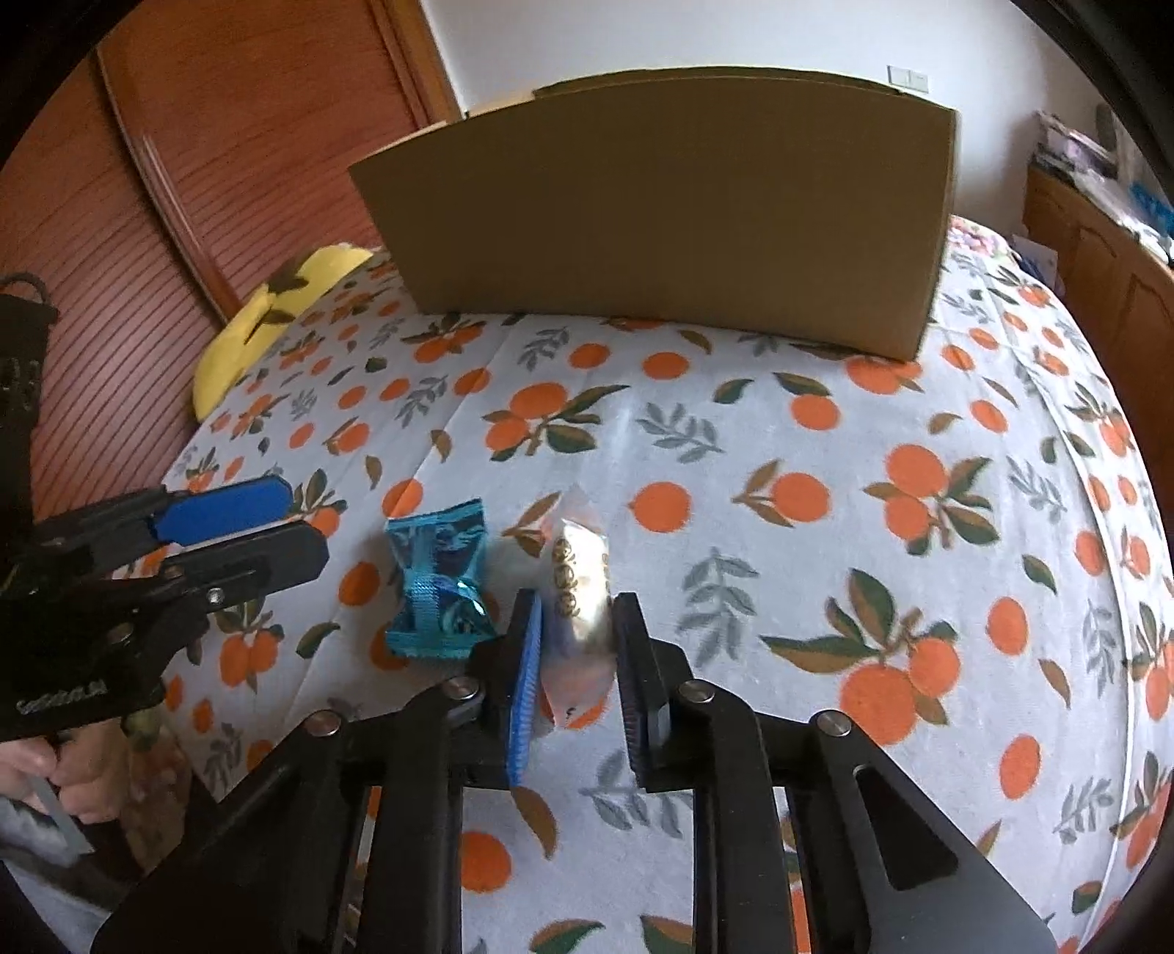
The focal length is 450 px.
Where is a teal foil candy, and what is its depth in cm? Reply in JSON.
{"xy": [440, 586], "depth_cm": 13.4}
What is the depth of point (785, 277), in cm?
16.3
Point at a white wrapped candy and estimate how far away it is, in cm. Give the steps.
Position in the image: (584, 602)
Edges: (543, 606), (609, 605)
Size in the image = √((609 - 543)² + (606 - 605)²) = 66 px
Real size ≈ 1.7 cm
Depth = focal length · real size / size in the image = 450 · 1.7 / 66 = 11.6 cm
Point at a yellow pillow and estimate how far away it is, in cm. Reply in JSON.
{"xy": [271, 316], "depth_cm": 54.2}
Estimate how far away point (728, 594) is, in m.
0.13
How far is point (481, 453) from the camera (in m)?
0.19
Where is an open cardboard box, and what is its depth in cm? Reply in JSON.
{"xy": [660, 205], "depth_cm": 16.0}
